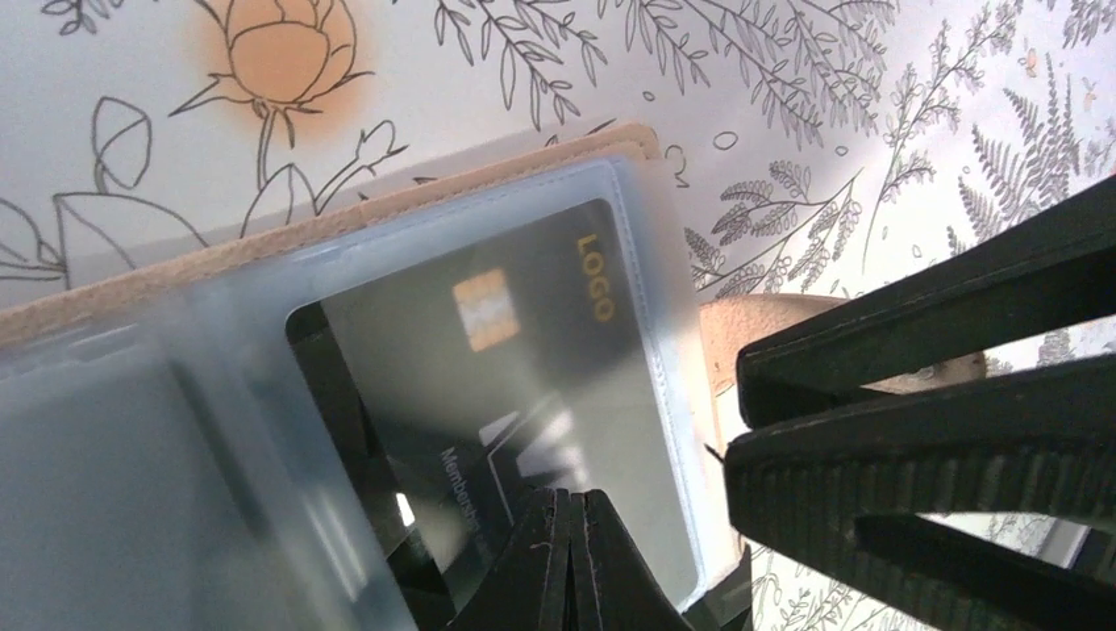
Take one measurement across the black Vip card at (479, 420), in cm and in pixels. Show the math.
Real span ≈ 5.1 cm
Endpoints: (348, 470), (644, 358)
Span in pixels = √((644 − 348)² + (470 − 358)²) = 316 px
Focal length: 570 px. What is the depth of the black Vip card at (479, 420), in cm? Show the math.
Depth = focal length × real span ÷ span in pixels = 570 × 5.1 ÷ 316 = 9.2 cm
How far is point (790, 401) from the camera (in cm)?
9.1
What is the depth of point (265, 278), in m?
0.073
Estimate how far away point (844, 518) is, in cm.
6.9
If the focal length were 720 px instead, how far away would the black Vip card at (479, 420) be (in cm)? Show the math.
Depth = focal length × real span ÷ span in pixels = 720 × 5.1 ÷ 316 = 11.6 cm
